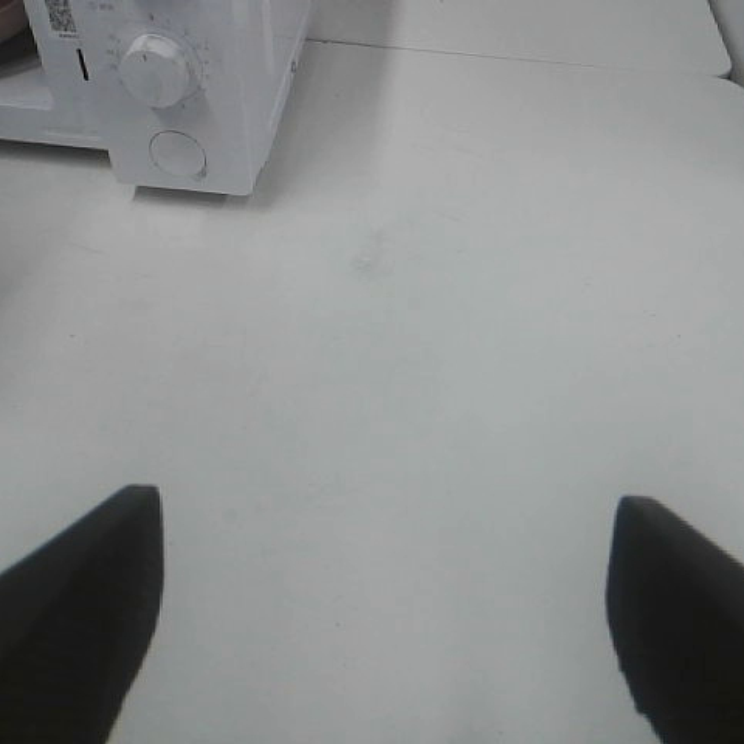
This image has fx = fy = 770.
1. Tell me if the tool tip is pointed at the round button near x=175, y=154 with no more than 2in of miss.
no
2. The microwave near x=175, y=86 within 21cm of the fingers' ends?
no
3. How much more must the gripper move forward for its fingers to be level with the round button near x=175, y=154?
approximately 41cm
